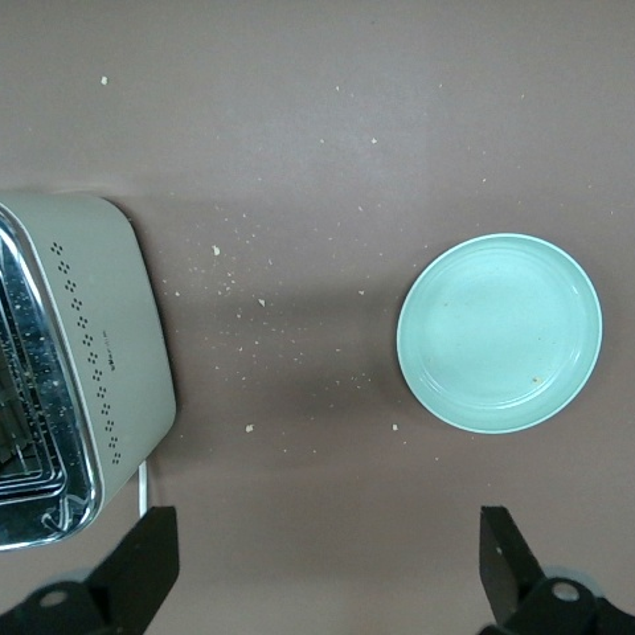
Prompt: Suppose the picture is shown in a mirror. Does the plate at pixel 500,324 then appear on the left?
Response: Yes.

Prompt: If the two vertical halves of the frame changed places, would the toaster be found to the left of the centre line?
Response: No.

